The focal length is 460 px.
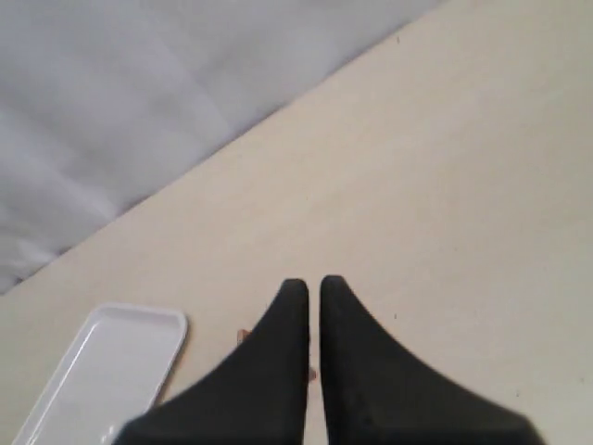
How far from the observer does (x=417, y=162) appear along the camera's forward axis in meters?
0.438

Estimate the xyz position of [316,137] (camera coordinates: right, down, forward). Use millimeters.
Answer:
(26, -83, 568)

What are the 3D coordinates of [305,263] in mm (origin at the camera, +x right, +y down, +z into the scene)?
(9, 56, 430)

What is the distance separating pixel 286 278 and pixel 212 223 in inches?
6.80

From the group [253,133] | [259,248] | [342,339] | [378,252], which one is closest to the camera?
[342,339]

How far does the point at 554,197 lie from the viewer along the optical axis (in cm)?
33.5

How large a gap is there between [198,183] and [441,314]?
43.3cm

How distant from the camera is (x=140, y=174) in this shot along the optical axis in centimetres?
70.3

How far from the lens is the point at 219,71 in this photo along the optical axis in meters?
0.619

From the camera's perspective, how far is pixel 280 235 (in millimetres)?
478

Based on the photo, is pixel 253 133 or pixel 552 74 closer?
pixel 552 74

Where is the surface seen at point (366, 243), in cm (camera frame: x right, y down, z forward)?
(6.3, 3.5, 40.5)

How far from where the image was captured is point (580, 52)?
1.375 ft

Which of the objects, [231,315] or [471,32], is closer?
[231,315]

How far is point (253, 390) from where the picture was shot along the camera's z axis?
0.216ft

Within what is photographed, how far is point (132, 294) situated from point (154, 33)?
323 millimetres

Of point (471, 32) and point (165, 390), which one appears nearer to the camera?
point (165, 390)

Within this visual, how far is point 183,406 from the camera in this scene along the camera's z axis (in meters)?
0.062

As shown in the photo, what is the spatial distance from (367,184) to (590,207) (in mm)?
193

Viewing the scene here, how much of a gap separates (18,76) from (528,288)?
0.603 metres

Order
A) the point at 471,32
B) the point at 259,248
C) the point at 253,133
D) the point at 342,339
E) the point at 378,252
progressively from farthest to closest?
the point at 253,133, the point at 471,32, the point at 259,248, the point at 378,252, the point at 342,339

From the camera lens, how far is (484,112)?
433 millimetres

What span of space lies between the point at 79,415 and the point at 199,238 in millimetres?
221
